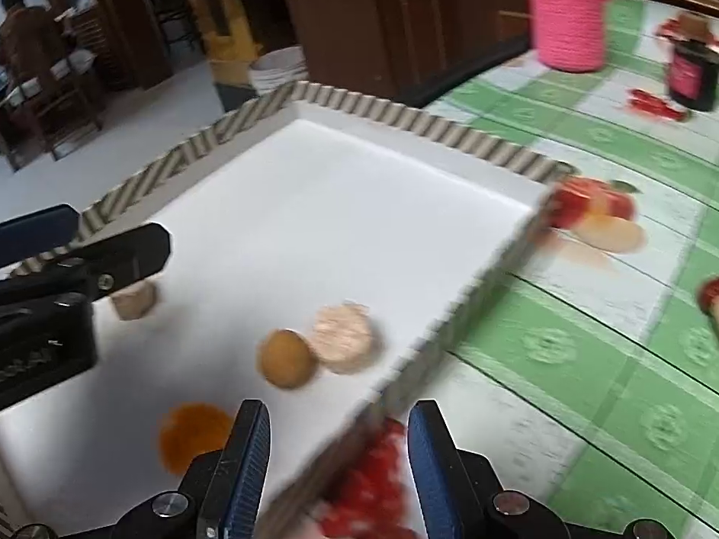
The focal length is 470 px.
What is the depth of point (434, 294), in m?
0.228
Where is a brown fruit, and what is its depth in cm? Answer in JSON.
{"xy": [287, 361], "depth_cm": 19.6}
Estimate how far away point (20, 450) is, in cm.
20.5
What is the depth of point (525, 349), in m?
0.201
